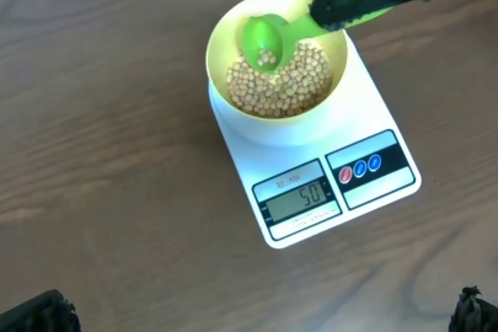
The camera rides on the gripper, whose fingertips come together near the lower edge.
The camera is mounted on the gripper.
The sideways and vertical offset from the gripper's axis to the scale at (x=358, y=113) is 3.4 inches right and 1.4 inches down.
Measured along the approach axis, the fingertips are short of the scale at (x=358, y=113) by 11.5 inches.
